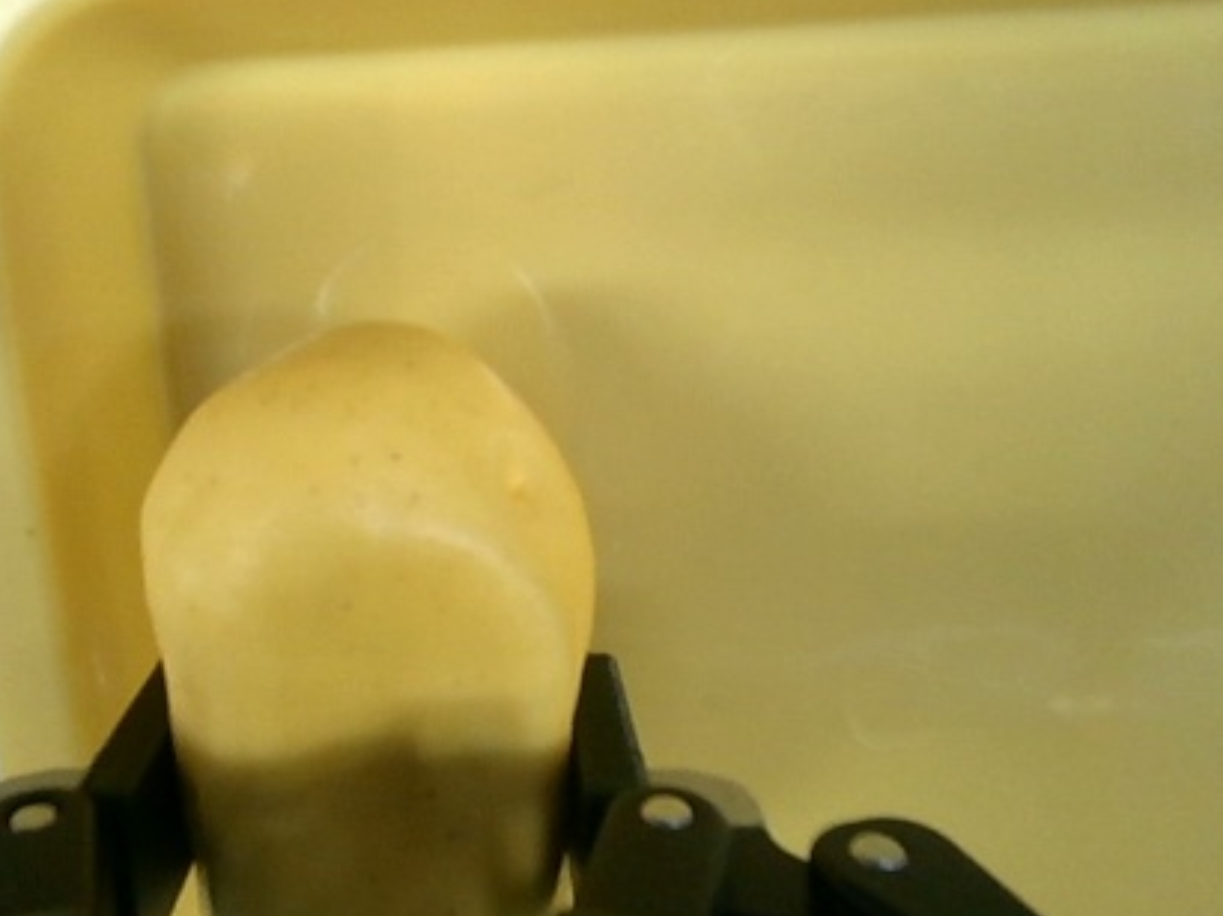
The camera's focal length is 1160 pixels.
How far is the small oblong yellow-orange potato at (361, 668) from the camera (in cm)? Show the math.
True span: about 5.0 cm
Edge pixels: (167, 701), (591, 630)
Apparent span = sqrt((591 - 167)^2 + (701 - 630)^2) = 430 px
Depth = focal length * true span / apparent span = 1160 * 5.0 / 430 = 13.5 cm
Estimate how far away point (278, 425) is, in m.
0.130
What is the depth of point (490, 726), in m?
0.130
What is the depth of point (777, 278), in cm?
18.3
